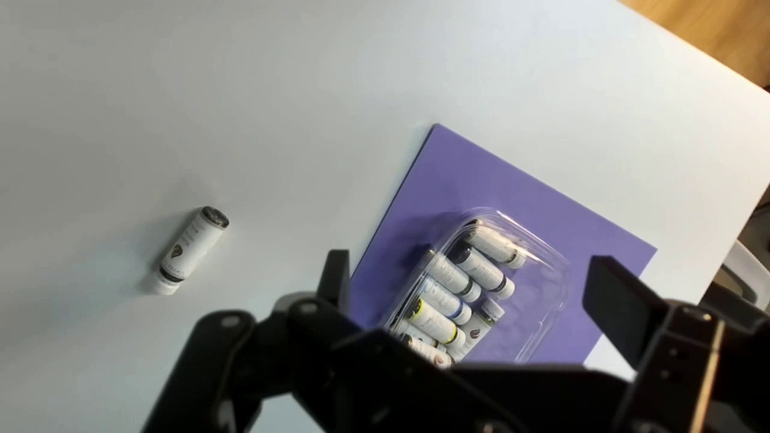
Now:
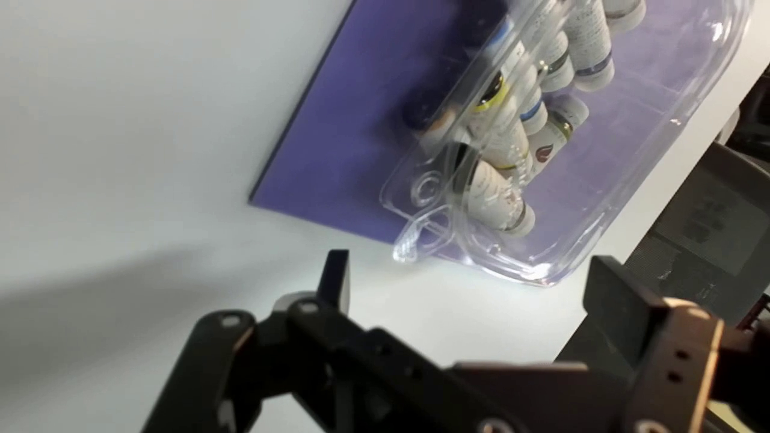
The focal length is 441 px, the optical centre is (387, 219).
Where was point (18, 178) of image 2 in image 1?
hidden
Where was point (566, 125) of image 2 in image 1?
[489, 318]
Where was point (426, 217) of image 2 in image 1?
hidden
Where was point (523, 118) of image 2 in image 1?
[449, 317]
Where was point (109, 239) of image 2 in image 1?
hidden
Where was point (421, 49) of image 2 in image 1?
[389, 288]
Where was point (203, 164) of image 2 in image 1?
hidden
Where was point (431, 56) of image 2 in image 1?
[395, 290]
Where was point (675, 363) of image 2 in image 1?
on the gripper
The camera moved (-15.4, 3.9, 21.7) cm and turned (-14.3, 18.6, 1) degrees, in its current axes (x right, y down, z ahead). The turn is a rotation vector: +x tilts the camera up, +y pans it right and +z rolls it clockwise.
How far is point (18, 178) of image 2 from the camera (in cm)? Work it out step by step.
Match in image 1: hidden, so can't triangulate
Depth by eye ≈ 14.5 cm
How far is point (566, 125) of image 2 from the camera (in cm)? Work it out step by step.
Match in image 1: (489, 318)
Lens distortion: small
With the camera's turn undone = (489, 318) rotated by (14.3, -18.6, -1) degrees = (343, 204)
Shift in x = 343 - 566 = -223 px
Pixels from centre = 343 - 387 = -44 px
Depth = (focal length * move right - pixels from centre * move ahead) / shift = (441 * (-15.4) - (-44) * 21.7) / (-223) = (-6791.4 - (-954.8)) / (-223) = -5836.6 / (-223) = 26.2 cm
